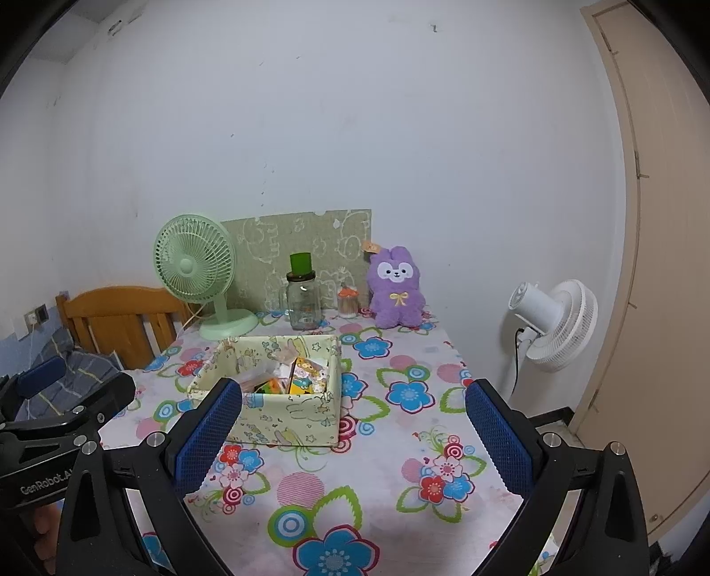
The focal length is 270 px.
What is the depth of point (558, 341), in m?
0.57
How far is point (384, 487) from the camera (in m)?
0.27
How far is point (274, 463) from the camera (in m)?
0.30
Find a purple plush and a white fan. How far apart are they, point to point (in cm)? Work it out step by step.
Purple plush: pixel (393, 274), depth ≈ 67.6 cm
White fan: pixel (560, 318), depth ≈ 60.1 cm
Gap across the image ≈ 49.2 cm
Depth gap = 67.6 - 60.1 = 7.5 cm
Straight-line distance = sqrt(gap across the image^2 + depth gap^2) = sqrt(49.2^2 + 7.5^2) = 49.8 cm
